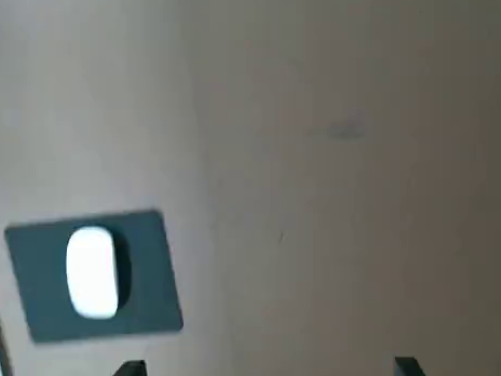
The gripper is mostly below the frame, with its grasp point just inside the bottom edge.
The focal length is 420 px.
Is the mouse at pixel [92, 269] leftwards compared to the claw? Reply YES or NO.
YES.
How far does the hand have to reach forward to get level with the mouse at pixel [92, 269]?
That'd be 13.8 inches.
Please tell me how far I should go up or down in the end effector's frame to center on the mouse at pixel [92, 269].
Shift 2.1 inches down.
